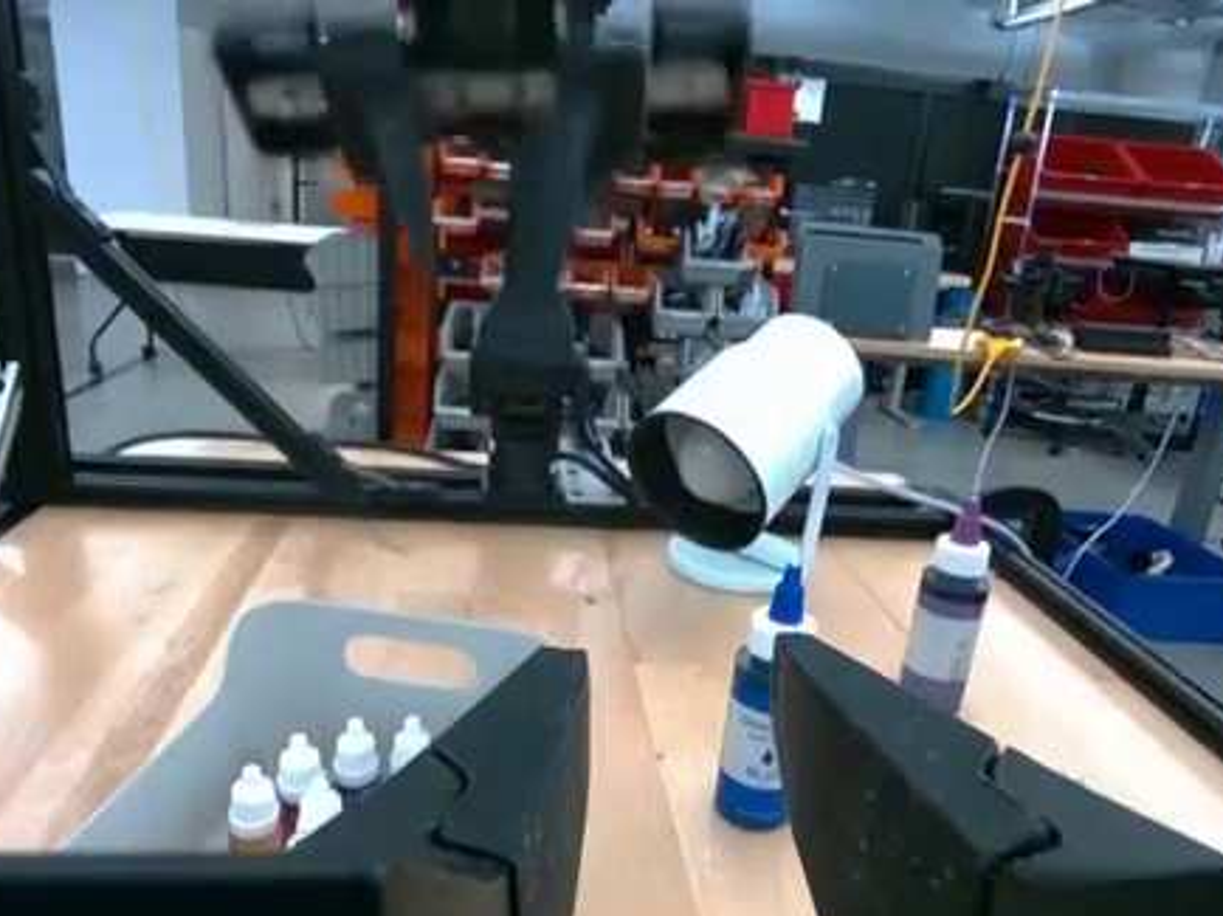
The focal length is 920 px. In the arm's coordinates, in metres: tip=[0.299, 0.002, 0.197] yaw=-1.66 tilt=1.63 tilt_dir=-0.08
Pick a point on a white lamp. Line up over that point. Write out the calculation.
White lamp: pixel (750, 426)
Spot straight below the gripper: below the image
Error right in the image ≈ 0.081 m
Error up in the image ≈ 0.423 m
Image right, in the arm's axes = (cos(yaw), sin(yaw)) = (cos(-1.66), sin(-1.66)) = (-0.089, -0.996)
Image up, in the arm's axes = (-sin(yaw), cos(yaw)) = (0.996, -0.089)
Move = error right × image right + error up × image up = 0.081 × (-0.089, -0.996) + 0.423 × (0.996, -0.089) = (0.414, -0.118) m
Goal = tip + move = (0.299, 0.002) + (0.414, -0.118) = (0.713, -0.116) m
Distance to move = √(0.414² + (-0.118)²) = 0.430 m
Lined up to begin with (within 0.02 m)? 0.430 ≥ 0.02, so no
